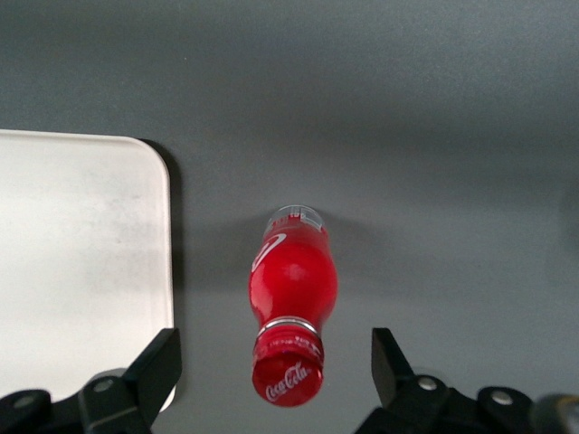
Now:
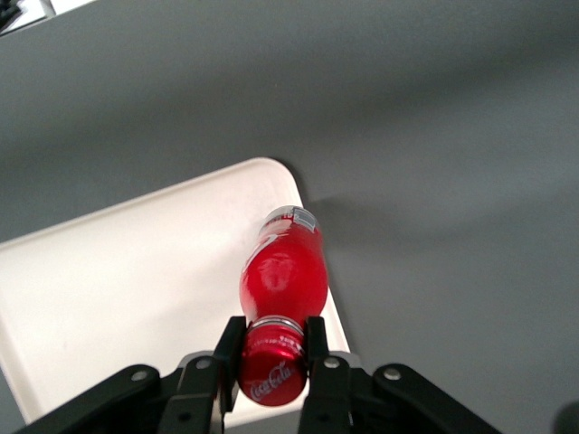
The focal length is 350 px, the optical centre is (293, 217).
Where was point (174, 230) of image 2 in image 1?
[10, 181]
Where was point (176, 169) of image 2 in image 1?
[32, 110]
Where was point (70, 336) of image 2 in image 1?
out of view
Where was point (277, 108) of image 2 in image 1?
[177, 86]
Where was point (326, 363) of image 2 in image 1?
on the gripper
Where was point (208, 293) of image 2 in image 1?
[35, 266]
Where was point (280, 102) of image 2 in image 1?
[184, 81]
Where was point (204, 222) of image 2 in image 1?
[50, 186]
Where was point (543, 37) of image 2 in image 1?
[494, 128]
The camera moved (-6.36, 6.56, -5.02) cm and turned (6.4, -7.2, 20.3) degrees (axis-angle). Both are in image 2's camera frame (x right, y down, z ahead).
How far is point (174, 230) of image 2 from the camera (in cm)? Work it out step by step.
Same point in image 1: (10, 181)
Lens distortion: small
With the camera's turn undone = (10, 181) rotated by (-6.4, 7.2, -20.3) degrees = (85, 306)
Disparity in x = 85 - 174 = -89 px
Pixels from centre = 85 - 293 = -208 px
Depth = (focal length · move right - pixels from centre · move ahead) / disparity = (350 · (-6.36) - (-208) · (-5.02)) / (-89) = (-2226 - 1044.16) / (-89) = -3270.16 / (-89) = 36.7 cm
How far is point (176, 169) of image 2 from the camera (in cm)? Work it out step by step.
Same point in image 1: (32, 110)
Lens distortion: small
With the camera's turn undone = (32, 110) rotated by (-6.4, 7.2, -20.3) degrees = (85, 238)
Disparity in x = 85 - 176 = -91 px
Pixels from centre = 85 - 293 = -208 px
Depth = (focal length · move right - pixels from centre · move ahead) / disparity = (350 · (-6.36) - (-208) · (-5.02)) / (-91) = (-2226 - 1044.16) / (-91) = -3270.16 / (-91) = 35.9 cm
